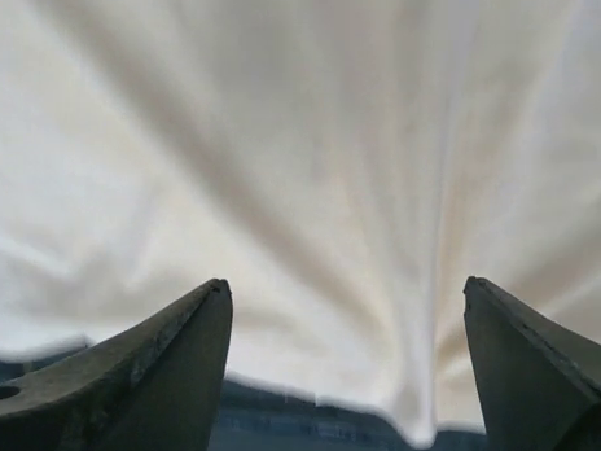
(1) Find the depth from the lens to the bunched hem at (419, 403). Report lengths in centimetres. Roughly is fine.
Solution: 29 cm
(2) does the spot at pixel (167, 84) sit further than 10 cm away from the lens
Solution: yes
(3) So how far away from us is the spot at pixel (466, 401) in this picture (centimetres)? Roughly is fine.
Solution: 28 cm
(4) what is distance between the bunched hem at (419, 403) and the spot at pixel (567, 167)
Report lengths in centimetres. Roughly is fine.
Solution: 14 cm
